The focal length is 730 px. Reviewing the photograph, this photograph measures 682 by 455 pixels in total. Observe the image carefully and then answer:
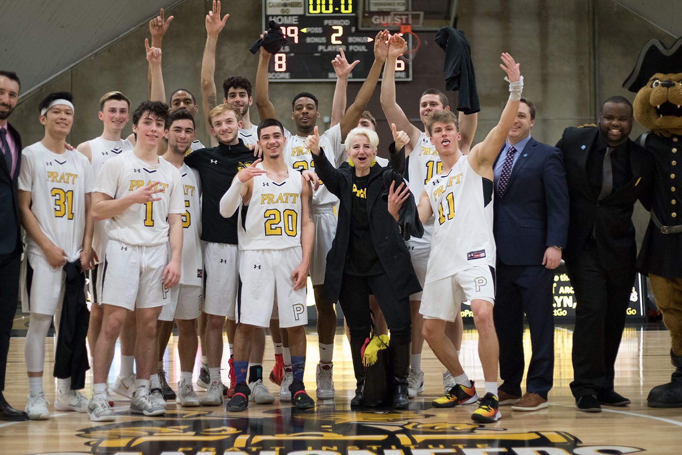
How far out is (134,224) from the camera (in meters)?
4.44

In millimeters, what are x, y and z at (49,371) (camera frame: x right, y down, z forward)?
(-2539, 1249, 6378)

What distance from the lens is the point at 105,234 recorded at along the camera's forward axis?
4.50 meters

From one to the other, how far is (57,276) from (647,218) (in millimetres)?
12796

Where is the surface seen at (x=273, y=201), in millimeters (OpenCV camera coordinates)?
(-438, -172, 4722)

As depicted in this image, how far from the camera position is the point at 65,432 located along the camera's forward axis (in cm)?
397

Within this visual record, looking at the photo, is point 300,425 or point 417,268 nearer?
point 300,425

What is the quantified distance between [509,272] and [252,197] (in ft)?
5.61

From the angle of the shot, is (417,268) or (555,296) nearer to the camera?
(417,268)

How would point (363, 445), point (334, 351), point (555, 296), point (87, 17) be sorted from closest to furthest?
point (363, 445)
point (334, 351)
point (555, 296)
point (87, 17)

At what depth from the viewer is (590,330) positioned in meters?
4.59

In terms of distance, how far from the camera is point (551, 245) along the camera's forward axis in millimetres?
4469

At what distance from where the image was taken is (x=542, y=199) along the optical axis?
182 inches

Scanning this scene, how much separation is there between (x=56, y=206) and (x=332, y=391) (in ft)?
7.09

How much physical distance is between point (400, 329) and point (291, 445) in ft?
4.08

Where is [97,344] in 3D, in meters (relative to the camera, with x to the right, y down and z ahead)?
(-1.47, 0.70, 4.41)

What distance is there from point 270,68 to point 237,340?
25.4 feet

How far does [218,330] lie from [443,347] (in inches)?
59.1

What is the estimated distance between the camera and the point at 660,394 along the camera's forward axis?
4703mm

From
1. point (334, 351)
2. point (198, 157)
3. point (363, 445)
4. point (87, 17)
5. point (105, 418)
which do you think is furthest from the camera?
point (87, 17)

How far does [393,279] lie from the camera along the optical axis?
4599 millimetres

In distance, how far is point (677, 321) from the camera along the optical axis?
473 cm

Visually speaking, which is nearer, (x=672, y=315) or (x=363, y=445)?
(x=363, y=445)
